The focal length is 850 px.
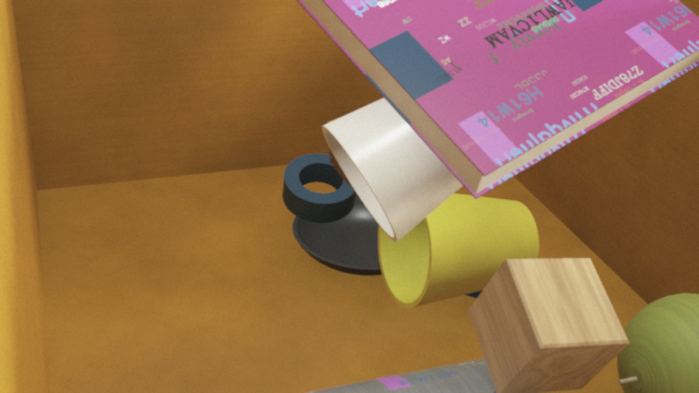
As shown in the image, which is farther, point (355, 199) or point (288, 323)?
point (355, 199)

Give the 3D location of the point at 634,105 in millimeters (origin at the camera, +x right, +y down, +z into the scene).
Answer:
(188, -60, 563)

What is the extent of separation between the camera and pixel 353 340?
1.707 ft

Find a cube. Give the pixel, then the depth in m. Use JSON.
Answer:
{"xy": [546, 325], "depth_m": 0.342}

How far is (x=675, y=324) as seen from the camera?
43.4 centimetres

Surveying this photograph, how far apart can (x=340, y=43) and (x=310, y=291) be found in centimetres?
18.7

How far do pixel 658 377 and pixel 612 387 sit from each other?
6.9cm

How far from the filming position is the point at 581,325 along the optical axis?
1.138 feet

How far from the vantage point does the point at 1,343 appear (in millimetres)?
212

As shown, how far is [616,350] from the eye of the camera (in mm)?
353

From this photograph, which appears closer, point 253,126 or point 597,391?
point 597,391

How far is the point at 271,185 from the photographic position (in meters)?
0.68

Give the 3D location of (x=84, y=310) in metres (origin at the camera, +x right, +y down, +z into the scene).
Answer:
(-0.164, 0.071, 0.529)

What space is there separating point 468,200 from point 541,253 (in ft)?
0.47

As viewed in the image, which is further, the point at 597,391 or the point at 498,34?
the point at 597,391

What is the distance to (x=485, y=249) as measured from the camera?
487 mm

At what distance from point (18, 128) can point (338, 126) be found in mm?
170

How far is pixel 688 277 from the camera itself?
0.53 m

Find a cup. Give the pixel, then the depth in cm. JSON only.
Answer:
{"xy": [455, 249], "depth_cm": 47.6}
